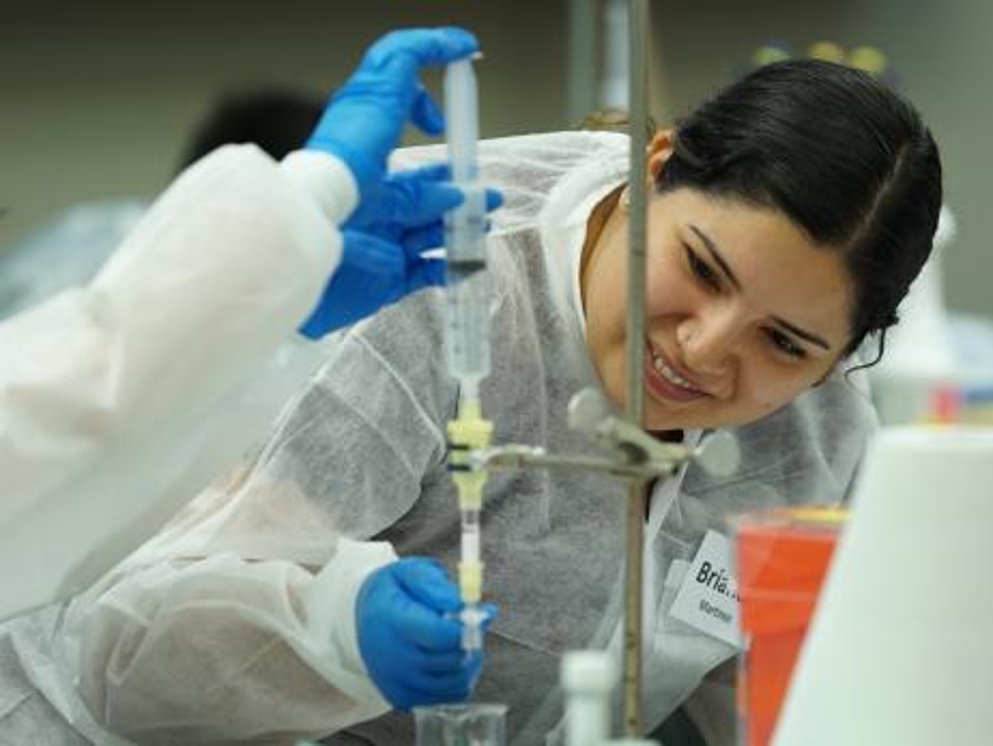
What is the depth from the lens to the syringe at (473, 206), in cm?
222.6
